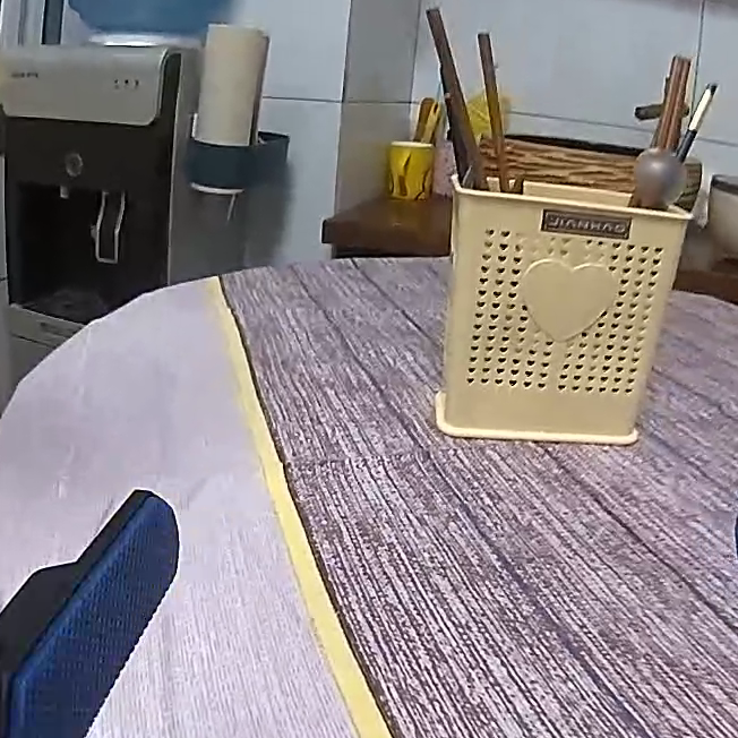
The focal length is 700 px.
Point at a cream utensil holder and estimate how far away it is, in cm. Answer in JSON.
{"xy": [563, 274], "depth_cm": 40.1}
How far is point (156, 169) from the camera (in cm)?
86.3
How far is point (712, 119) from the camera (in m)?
1.338
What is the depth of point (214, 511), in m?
0.319
